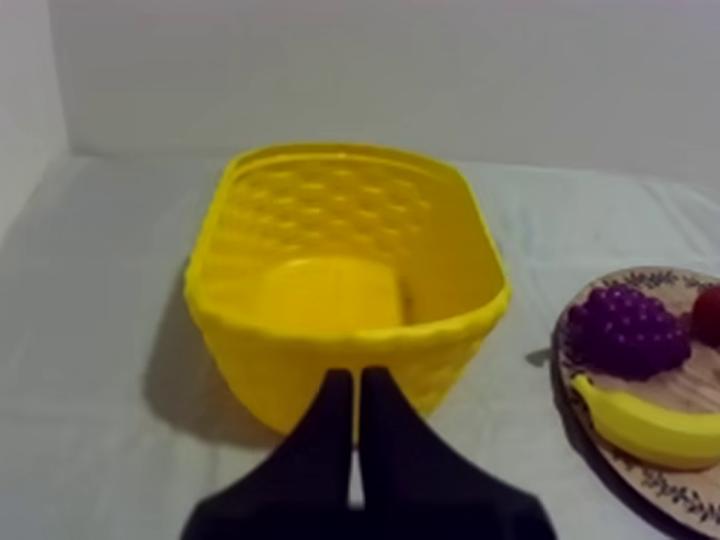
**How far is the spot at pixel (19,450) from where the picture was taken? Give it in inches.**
12.7 inches

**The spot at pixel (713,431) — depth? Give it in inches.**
12.6 inches

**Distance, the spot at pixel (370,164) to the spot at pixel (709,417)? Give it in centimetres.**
34.3 centimetres

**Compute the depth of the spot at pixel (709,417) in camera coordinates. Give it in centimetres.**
33.3 centimetres

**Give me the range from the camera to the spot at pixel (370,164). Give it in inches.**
18.6 inches

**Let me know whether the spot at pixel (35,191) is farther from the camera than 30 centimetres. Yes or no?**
Yes

